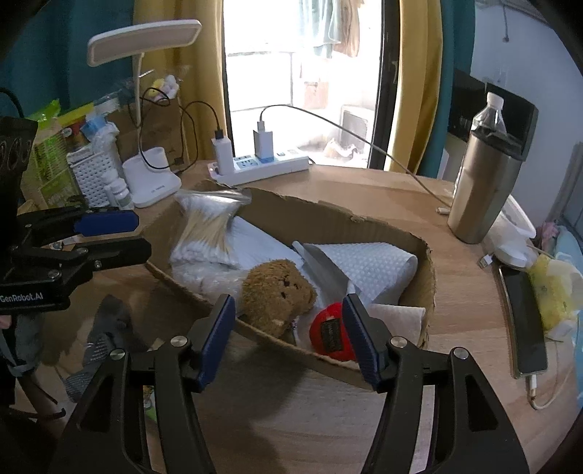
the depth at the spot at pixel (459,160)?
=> 84.4 cm
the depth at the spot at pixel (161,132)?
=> 38.0 cm
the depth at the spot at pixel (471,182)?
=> 21.9 cm
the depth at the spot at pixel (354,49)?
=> 104.4 cm
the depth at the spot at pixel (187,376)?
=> 6.1 cm
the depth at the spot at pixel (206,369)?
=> 6.8 cm
